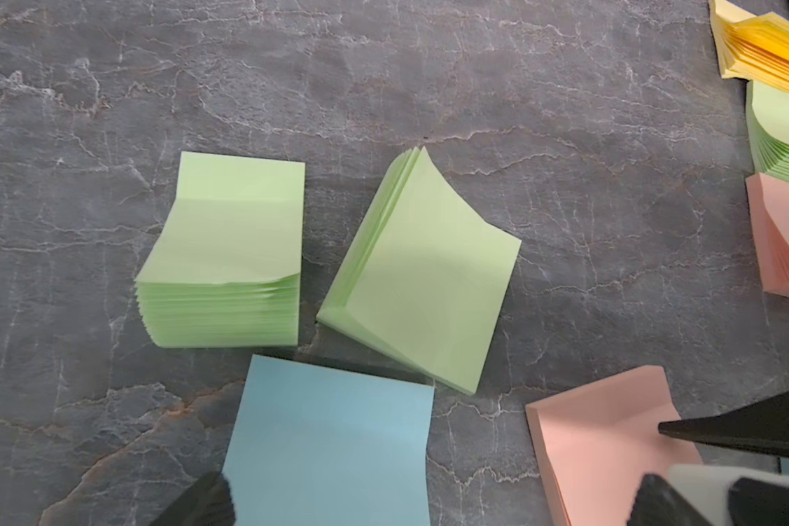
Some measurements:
1. How far is it, along the gripper's heading, from the fingertips to the blue page @ [327, 473] in cm?
Approx. 5.4 cm
2. is the gripper right of the blue page @ [327, 473]
Yes or no?
Yes
